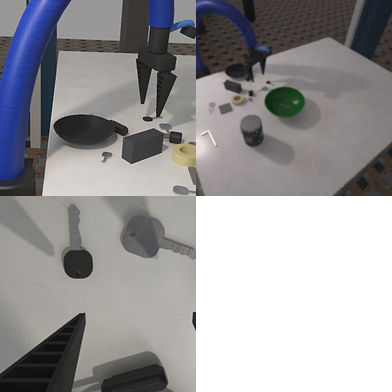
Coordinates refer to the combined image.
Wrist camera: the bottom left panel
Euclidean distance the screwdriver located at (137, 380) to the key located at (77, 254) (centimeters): 11.0
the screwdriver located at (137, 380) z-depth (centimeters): 22.2
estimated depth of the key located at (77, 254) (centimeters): 20.7
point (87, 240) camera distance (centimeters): 20.7
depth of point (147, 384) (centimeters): 21.8
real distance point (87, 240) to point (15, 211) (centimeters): 5.6
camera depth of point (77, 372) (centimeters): 24.7
